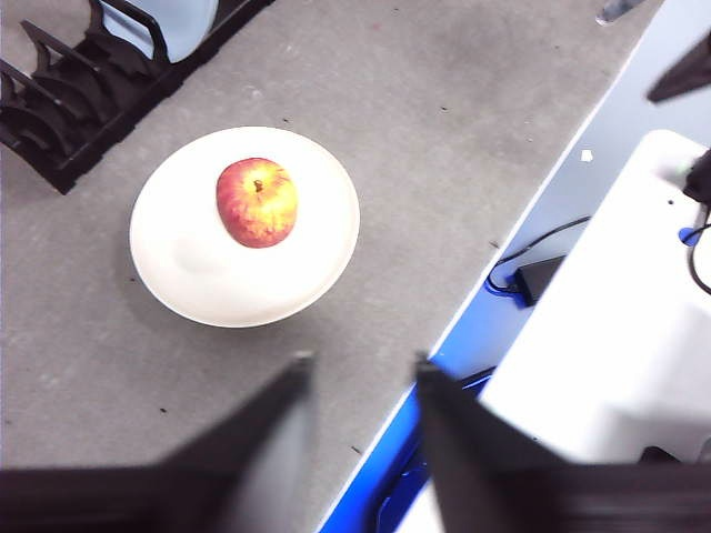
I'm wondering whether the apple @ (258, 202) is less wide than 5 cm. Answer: No
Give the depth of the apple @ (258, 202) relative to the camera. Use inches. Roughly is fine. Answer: 17 in
